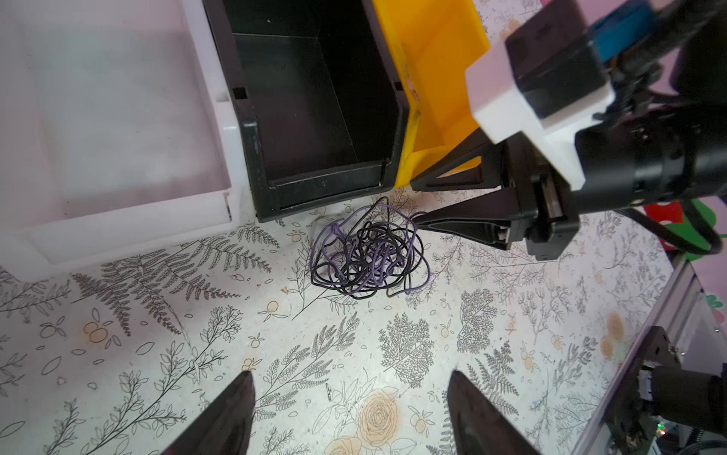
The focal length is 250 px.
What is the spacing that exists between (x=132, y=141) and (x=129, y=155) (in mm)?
10

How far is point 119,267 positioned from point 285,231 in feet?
0.358

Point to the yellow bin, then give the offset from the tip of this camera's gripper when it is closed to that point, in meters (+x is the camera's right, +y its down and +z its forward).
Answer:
(433, 79), offset (0.088, -0.214, 0.189)

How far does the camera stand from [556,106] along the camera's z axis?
0.106 metres

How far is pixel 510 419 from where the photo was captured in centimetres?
25.8

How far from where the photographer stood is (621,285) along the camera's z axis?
37.2 cm

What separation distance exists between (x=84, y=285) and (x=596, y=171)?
319mm

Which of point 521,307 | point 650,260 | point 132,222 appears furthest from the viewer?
point 650,260

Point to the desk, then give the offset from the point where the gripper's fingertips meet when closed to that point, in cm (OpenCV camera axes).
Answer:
[353, 334], offset (-0.1, 2.8, 12.0)

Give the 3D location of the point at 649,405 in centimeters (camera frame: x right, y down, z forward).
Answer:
(37.7, 20.1, 32.3)

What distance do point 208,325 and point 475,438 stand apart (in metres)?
0.174

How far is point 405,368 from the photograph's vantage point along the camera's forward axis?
0.227 m

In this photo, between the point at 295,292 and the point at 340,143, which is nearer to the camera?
the point at 295,292

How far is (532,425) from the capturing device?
0.874 ft

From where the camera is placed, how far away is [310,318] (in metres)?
0.205

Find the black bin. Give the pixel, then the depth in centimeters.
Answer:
(306, 98), 23.8 centimeters

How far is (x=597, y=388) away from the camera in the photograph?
12.36 inches

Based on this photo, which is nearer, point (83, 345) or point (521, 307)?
point (83, 345)

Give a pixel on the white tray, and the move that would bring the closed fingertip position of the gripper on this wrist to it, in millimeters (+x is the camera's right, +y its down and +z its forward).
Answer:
(109,118), offset (-174, -129, 85)

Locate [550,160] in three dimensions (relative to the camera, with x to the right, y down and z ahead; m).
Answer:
(0.100, -0.036, 0.129)

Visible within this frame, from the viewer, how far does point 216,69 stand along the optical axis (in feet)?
0.456
